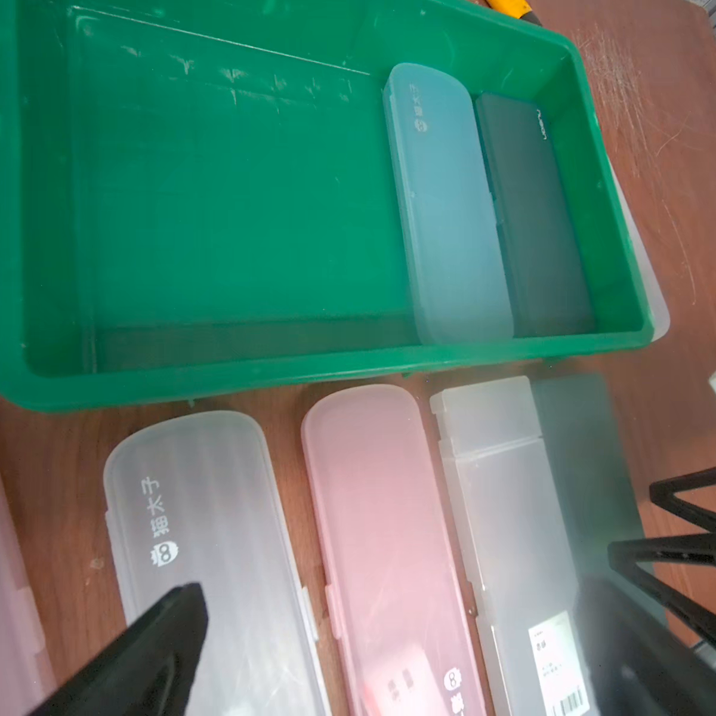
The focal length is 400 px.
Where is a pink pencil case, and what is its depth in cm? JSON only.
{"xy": [401, 632], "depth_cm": 22.3}
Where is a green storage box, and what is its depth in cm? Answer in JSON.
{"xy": [198, 264], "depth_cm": 22.9}
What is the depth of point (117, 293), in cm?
21.2
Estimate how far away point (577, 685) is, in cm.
26.0
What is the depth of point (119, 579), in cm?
17.8
